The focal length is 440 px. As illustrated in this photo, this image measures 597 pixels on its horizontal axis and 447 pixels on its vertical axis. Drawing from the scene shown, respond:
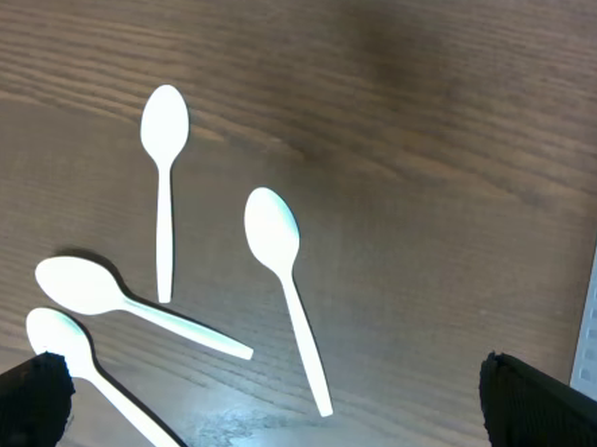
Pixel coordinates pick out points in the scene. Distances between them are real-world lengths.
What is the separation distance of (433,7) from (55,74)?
305 millimetres

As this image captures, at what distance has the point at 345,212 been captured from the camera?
32.6 centimetres

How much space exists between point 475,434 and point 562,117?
0.775 feet

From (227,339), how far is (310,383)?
6.7 centimetres

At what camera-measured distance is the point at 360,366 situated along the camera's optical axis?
1.025ft

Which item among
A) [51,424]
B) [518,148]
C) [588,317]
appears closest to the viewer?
[51,424]

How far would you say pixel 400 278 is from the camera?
1.049ft

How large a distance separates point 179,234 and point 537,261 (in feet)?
0.850

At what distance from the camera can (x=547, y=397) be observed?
76 mm

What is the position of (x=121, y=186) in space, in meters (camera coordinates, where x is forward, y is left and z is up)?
(0.330, 0.137, 0.029)

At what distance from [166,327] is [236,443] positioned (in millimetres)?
96

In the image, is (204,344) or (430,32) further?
(430,32)

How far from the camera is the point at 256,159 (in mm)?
331

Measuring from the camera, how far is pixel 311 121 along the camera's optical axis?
0.335 metres

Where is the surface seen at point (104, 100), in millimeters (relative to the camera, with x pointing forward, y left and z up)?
(338, 155, 98)

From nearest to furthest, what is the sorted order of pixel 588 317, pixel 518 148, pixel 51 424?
pixel 51 424 < pixel 588 317 < pixel 518 148

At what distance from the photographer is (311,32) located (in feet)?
1.127

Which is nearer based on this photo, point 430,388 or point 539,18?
point 430,388

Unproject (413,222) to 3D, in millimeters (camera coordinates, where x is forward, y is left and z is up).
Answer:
(325, -83, 1)

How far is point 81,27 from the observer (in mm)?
347

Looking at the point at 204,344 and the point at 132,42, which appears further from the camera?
the point at 132,42

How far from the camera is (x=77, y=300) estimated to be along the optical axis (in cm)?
31.7

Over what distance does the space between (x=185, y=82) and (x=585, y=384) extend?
34.9cm
